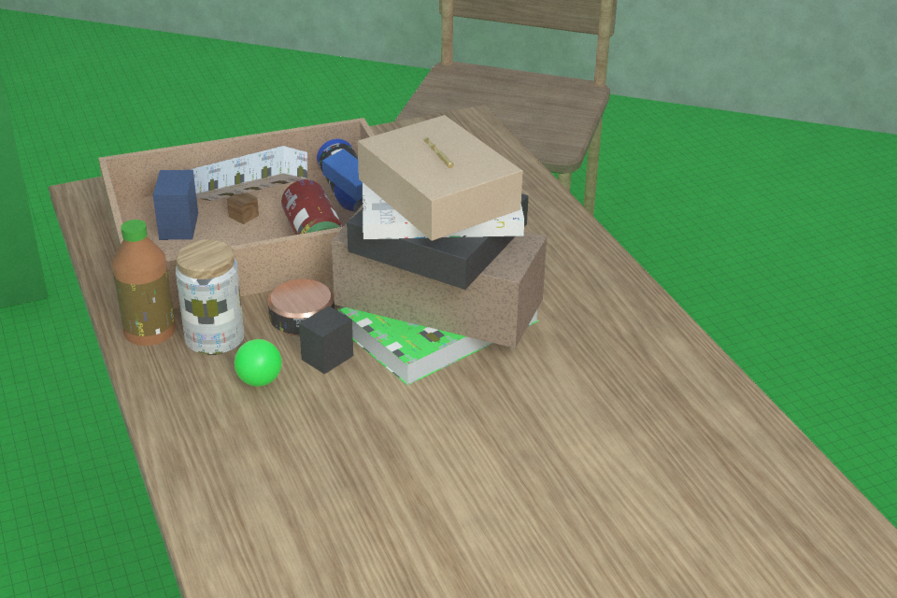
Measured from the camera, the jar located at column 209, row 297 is 1.53 m away.
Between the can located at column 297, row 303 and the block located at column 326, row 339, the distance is 0.11 m.
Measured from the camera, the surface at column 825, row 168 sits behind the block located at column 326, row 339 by 2.10 m.
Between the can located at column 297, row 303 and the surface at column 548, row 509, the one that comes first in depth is the surface at column 548, row 509.
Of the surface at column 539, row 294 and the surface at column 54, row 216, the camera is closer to the surface at column 539, row 294.
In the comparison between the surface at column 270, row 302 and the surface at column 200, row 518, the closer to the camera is the surface at column 200, row 518.
